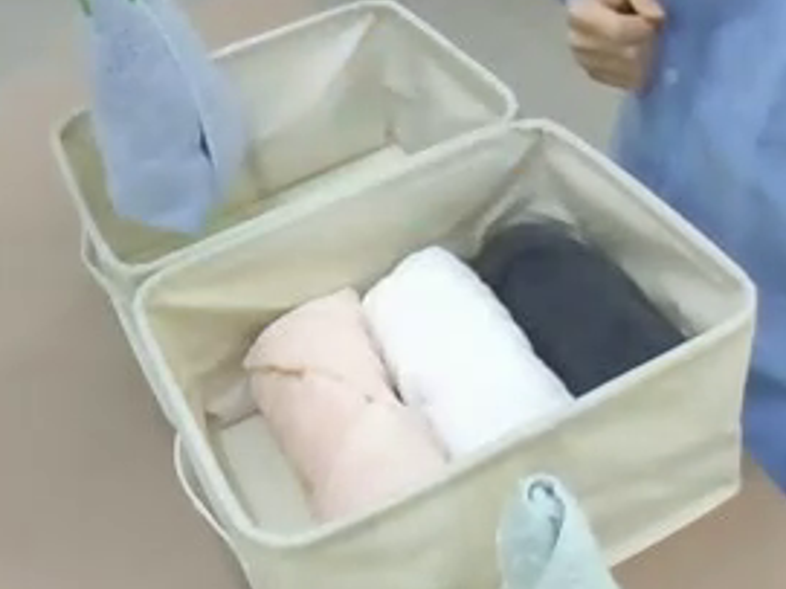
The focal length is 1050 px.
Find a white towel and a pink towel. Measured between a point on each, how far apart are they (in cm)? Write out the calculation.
White towel: at (459, 361), depth ≈ 57.4 cm
Pink towel: at (358, 448), depth ≈ 55.0 cm
Gap across the image ≈ 7.5 cm
Depth gap = 57.4 − 55.0 = 2.4 cm
Distance = √(gap across the image² + depth gap²) = √(7.5² + 2.4²) = 7.9 cm
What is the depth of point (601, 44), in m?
0.68
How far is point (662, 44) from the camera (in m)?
0.67
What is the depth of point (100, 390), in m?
0.75
